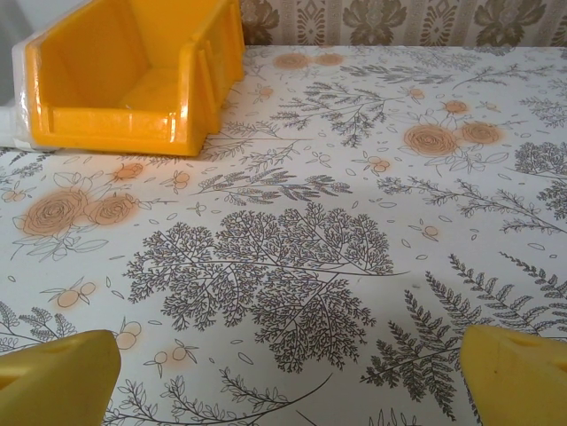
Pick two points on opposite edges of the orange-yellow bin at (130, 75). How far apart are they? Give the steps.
Real size ≈ 17.7 cm
Opposite edges: (27, 77), (242, 77)
Apparent size = 242 - 27 = 215 px
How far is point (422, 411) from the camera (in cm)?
14.8
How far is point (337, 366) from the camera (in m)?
0.163
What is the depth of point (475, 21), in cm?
37.6
